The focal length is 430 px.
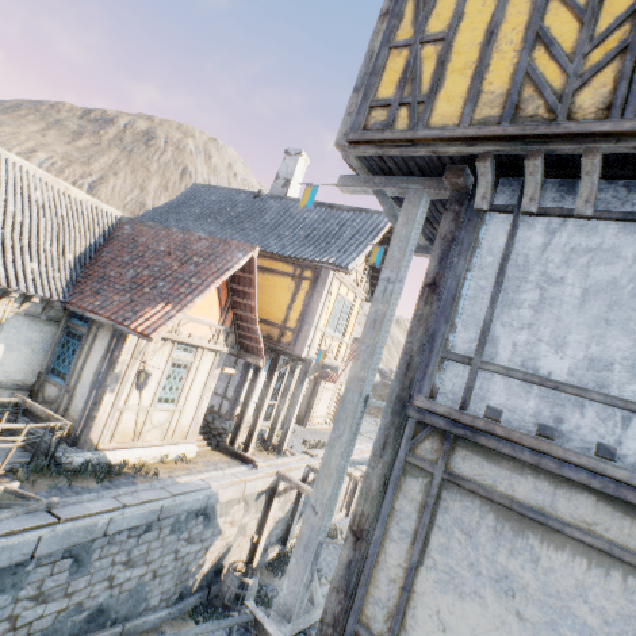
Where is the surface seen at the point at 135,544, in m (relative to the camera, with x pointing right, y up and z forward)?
(-3.86, -4.75, 9.34)

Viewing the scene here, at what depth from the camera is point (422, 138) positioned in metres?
5.06

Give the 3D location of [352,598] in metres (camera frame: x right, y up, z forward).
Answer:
(0.36, -3.01, 4.92)

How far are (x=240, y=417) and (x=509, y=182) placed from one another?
12407 millimetres

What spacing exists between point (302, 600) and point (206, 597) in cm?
869

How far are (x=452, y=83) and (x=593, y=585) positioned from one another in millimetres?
5241

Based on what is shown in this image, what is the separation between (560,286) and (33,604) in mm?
9336

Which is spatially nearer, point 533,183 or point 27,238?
point 533,183

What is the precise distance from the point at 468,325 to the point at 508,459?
140 centimetres

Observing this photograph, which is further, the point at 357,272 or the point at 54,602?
the point at 357,272

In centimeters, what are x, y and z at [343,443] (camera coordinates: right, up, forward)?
(30, -155, 557)

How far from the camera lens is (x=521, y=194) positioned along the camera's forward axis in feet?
16.1

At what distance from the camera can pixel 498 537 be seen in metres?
4.32

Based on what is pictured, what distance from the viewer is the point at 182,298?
10229 mm

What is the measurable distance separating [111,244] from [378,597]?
11510mm

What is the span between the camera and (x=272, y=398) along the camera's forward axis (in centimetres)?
1770

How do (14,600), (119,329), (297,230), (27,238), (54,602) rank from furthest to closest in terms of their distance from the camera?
(297,230) → (27,238) → (119,329) → (54,602) → (14,600)

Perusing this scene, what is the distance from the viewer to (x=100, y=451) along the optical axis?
10178 millimetres

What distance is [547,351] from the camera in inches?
176

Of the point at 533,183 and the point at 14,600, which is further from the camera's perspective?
the point at 14,600

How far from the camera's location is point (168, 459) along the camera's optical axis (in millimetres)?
12374

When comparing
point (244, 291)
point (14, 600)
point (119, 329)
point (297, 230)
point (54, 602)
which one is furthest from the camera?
point (297, 230)

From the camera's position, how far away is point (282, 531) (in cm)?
1653
